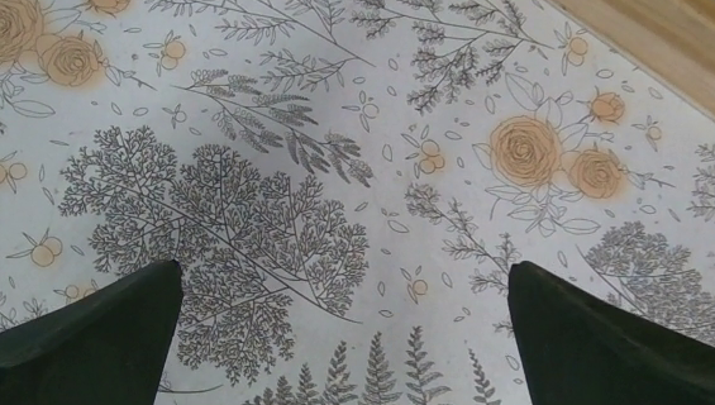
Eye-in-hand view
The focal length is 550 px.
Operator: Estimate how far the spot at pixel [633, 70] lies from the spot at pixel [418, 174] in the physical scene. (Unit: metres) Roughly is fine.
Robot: 0.14 metres
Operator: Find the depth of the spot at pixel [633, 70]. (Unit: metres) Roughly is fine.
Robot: 0.31 metres
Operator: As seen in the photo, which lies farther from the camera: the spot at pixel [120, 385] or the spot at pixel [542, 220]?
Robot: The spot at pixel [542, 220]
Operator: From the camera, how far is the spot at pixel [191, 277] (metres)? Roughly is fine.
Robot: 0.26 metres
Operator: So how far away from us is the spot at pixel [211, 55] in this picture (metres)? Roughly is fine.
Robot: 0.28 metres
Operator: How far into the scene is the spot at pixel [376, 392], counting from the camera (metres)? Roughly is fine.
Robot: 0.26 metres
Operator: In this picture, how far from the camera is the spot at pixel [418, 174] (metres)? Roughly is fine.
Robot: 0.28 metres
